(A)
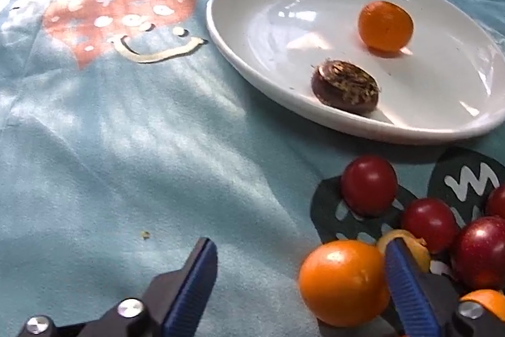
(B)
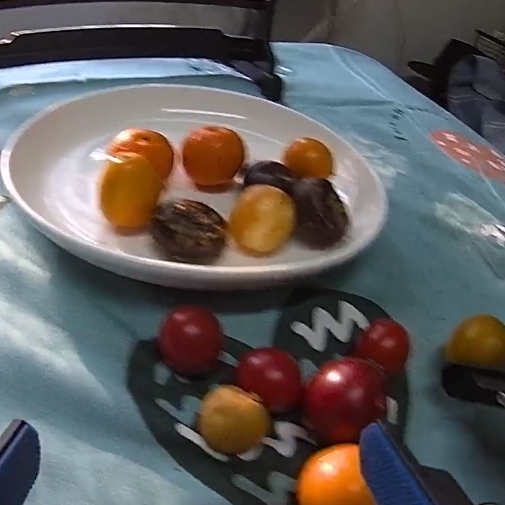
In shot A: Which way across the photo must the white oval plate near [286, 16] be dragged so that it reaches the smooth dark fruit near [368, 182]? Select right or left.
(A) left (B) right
B
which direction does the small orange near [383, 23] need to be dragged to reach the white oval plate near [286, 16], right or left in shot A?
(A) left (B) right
A
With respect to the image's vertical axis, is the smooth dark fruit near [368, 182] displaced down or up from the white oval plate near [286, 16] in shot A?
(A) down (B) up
A
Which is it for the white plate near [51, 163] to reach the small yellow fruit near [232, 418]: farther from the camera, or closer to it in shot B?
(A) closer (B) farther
A
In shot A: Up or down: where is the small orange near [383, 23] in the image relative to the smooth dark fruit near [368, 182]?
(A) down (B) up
B
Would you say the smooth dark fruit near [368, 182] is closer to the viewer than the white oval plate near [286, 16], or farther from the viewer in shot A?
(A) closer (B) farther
A
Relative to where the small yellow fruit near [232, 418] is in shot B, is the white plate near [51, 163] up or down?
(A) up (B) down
A
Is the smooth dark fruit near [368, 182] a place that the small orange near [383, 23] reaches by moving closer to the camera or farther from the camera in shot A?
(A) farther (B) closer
B
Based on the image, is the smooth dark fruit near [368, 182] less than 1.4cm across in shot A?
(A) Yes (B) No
B
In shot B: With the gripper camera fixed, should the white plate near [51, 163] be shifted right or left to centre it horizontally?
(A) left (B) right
B
